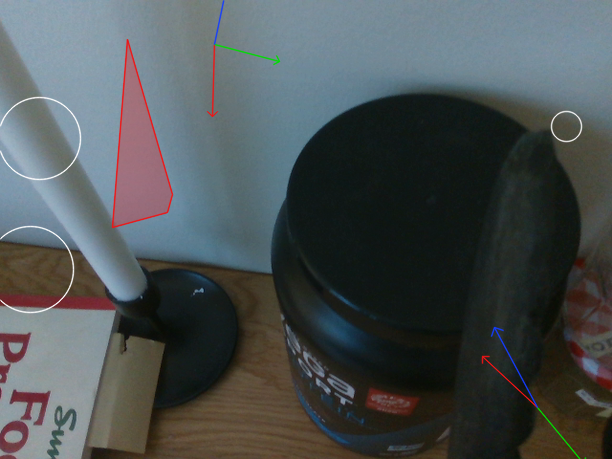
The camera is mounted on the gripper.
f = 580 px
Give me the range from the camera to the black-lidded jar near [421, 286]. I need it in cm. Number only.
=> 20.3
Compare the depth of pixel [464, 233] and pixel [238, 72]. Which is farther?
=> pixel [238, 72]
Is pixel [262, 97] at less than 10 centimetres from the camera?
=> No
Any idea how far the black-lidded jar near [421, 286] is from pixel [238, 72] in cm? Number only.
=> 13.3
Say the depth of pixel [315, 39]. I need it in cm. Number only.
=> 24.5
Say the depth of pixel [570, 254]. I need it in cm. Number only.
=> 20.5
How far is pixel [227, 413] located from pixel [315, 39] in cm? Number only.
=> 26.7
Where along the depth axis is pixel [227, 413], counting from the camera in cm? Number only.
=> 40.1
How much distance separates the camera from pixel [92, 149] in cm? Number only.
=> 34.0
